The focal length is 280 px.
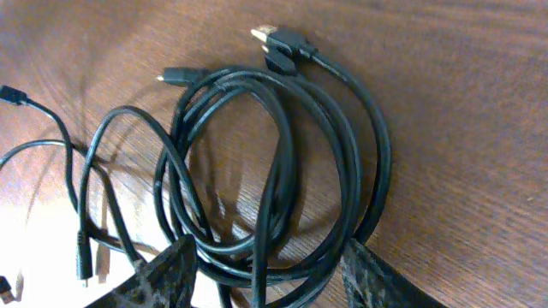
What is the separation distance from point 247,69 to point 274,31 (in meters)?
0.03

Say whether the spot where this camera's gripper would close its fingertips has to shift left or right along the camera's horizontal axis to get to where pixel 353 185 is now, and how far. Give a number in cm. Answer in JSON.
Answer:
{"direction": "right", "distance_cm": 3.5}

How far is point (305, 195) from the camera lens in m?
0.14

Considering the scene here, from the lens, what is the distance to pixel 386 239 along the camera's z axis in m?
0.12

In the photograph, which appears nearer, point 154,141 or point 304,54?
point 304,54

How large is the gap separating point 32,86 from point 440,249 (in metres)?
0.49

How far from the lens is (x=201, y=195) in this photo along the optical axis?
0.18m

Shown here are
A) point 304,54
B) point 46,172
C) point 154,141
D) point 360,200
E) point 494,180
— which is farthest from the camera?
point 46,172

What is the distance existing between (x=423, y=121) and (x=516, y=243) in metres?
0.06

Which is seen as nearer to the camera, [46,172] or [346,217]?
[346,217]

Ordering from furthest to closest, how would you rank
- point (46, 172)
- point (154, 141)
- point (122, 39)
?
point (46, 172)
point (122, 39)
point (154, 141)

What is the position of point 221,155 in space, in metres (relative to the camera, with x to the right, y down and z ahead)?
(-0.032, 0.002, 0.176)

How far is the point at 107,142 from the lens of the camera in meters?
0.25

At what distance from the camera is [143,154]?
219 millimetres

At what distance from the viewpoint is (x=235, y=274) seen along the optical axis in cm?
13.9

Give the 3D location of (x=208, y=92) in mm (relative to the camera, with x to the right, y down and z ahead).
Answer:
(-39, -37, 170)

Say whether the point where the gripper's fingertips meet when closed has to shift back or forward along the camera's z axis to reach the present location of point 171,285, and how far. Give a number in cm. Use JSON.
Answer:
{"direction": "back", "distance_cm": 2.3}

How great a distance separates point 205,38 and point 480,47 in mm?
166

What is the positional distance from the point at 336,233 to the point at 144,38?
0.23 meters

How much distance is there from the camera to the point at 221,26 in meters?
0.19

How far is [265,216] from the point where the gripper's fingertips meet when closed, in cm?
3.1

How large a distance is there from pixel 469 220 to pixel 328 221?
5.6 cm

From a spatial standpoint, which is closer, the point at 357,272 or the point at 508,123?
the point at 357,272

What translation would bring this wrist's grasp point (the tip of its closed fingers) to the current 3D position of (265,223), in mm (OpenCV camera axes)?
(-3, -3, 29)

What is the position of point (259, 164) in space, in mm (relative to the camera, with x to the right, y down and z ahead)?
(-7, 7, 160)

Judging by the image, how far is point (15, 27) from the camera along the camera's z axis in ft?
1.48

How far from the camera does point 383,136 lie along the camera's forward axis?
122mm
